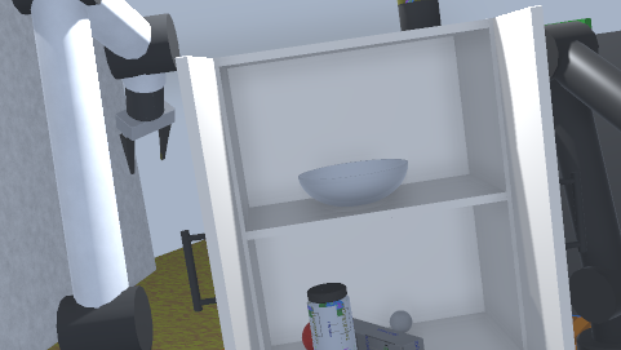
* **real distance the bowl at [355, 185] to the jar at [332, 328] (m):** 0.23
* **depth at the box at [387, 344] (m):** 1.21
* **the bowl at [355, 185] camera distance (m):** 1.16
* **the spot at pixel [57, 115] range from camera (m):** 1.07
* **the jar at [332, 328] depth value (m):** 1.19
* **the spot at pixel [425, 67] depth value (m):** 1.34
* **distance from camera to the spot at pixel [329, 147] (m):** 1.34
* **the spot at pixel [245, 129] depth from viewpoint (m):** 1.33
